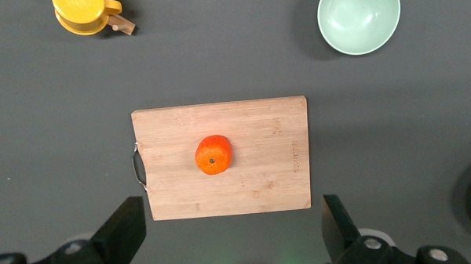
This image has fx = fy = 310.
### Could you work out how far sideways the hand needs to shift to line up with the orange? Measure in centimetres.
6.3 centimetres left

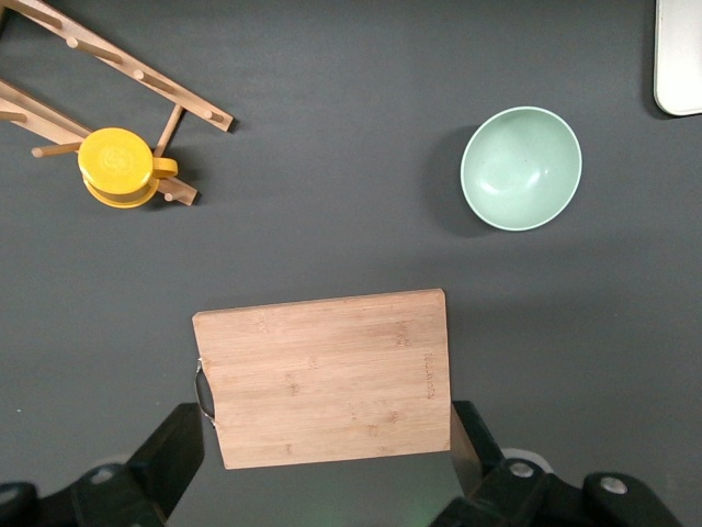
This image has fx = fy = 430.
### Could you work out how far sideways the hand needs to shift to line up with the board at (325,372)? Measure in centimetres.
3.0 centimetres left

